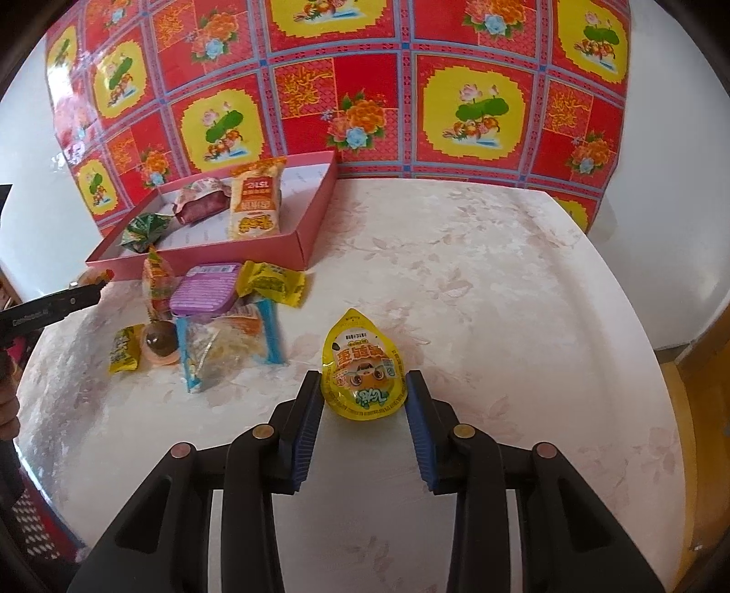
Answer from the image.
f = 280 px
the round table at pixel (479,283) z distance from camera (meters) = 0.173
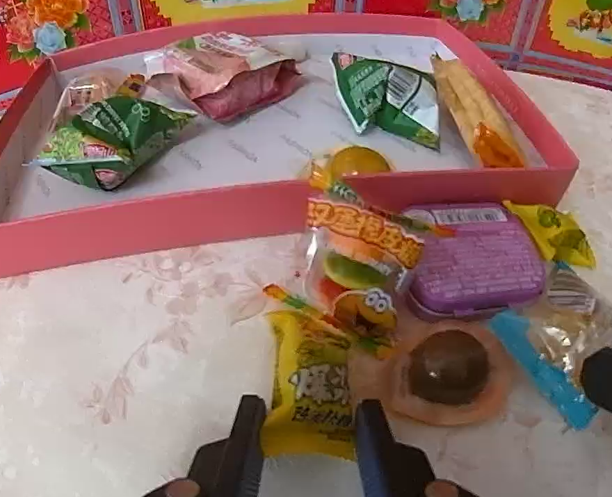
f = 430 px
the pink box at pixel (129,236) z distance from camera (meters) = 0.151
